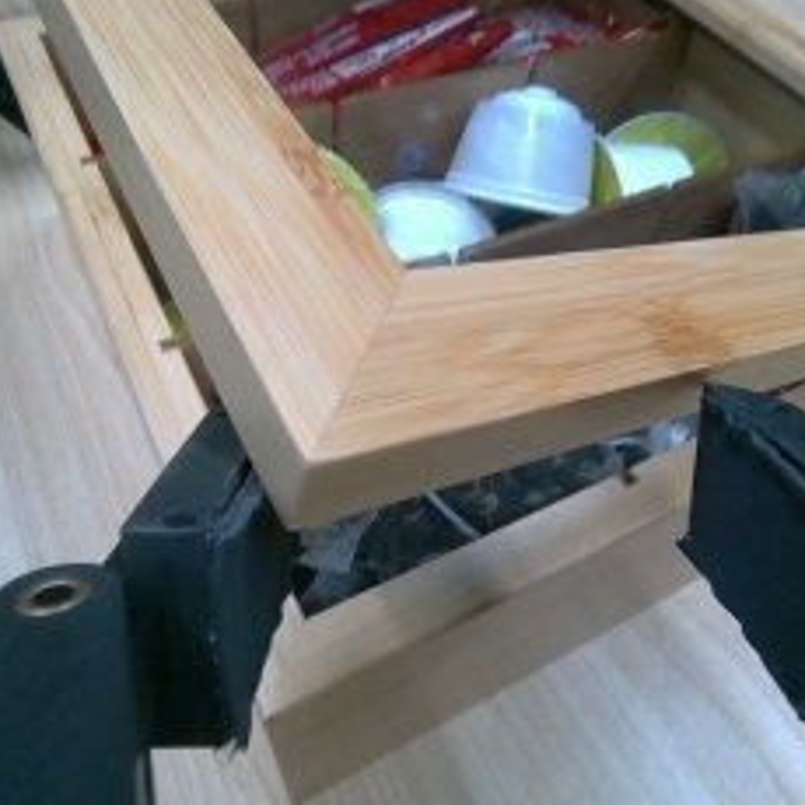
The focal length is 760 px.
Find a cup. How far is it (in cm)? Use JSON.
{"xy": [526, 148], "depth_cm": 22.2}
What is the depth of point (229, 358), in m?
0.084
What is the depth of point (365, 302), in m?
0.090
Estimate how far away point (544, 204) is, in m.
0.221
